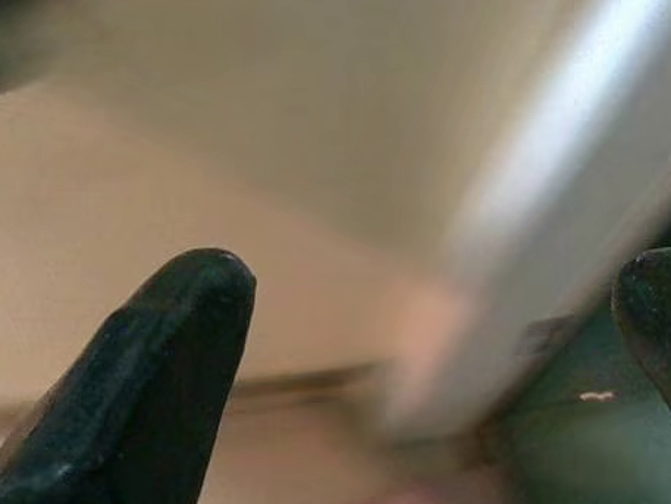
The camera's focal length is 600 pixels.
Point (571,204) or point (68,375), farther from camera?
[A] point (571,204)
[B] point (68,375)
A
Which is farther from the spot the photo was taken from, point (488,396) or point (144,440)?
[A] point (488,396)
[B] point (144,440)
A
Does the gap between the lens and point (520,407) exceed 39 centimetres?
[A] Yes
[B] No
A
Depth of point (127,329) from the viewer?
[A] 14.9 centimetres
[B] 7.2 centimetres
B
Can you tell how far point (549,122) is from the camera?
[A] 27.0 centimetres
[B] 51.0 centimetres
[C] 7.6 centimetres
[D] 14.3 centimetres
B
